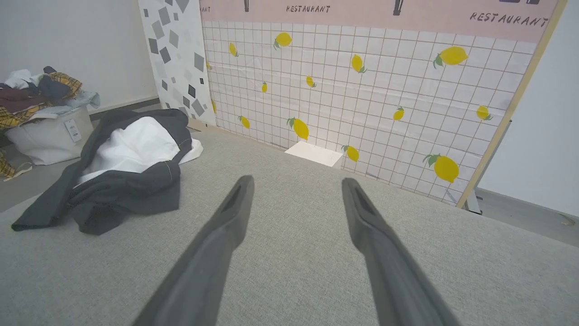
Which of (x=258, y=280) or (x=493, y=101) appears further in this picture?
(x=493, y=101)

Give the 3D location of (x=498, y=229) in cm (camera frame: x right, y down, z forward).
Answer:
(31.6, 10.0, 32.3)

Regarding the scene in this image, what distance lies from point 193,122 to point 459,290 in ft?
5.08

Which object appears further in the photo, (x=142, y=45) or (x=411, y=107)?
(x=142, y=45)

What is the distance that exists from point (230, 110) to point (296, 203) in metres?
1.03

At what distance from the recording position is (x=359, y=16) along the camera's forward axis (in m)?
0.73

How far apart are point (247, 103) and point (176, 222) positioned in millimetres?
937

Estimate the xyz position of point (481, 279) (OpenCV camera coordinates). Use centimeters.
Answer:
(21.9, 13.2, 24.3)

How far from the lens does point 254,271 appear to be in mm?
245

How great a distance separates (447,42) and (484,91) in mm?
184

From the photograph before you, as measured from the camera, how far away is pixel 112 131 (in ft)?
1.34

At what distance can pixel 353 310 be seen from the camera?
212mm

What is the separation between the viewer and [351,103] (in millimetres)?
872

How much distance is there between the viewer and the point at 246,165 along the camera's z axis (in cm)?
44.7

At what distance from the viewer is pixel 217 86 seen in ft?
3.99

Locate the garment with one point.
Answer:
(131, 149)

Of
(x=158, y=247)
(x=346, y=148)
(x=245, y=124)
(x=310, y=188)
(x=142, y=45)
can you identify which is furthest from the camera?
(x=142, y=45)

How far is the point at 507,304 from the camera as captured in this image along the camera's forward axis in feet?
0.71
